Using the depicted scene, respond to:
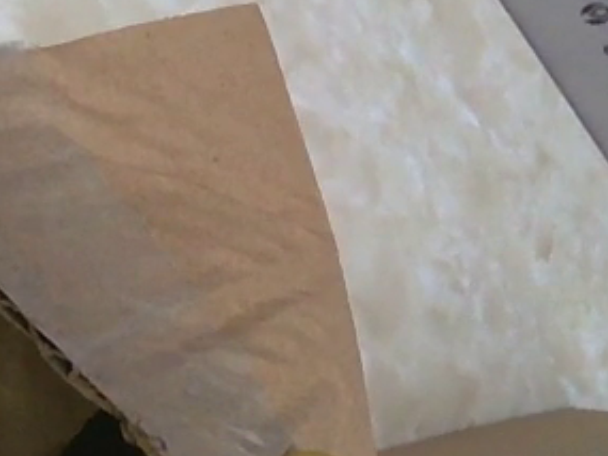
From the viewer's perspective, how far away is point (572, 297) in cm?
46.5

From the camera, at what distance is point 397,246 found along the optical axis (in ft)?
1.252

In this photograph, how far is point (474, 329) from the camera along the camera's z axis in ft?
1.346

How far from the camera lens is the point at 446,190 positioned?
16.00 inches

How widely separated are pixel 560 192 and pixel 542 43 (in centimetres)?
8.2

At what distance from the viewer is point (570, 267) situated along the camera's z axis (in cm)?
46.6

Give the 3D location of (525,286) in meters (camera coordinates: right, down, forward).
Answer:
(0.113, 0.029, 0.439)

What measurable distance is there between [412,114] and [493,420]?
15.2 centimetres

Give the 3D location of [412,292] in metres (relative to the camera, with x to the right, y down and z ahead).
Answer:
(0.048, 0.029, 0.385)

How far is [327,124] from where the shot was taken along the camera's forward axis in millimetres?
360

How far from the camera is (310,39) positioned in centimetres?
35.7

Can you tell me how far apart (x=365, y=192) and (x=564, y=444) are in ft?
0.431

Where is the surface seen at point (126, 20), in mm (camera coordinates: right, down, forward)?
(-65, -76, 300)

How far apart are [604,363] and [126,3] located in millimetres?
331

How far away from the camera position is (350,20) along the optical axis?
37.4cm

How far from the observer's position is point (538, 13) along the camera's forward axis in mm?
445
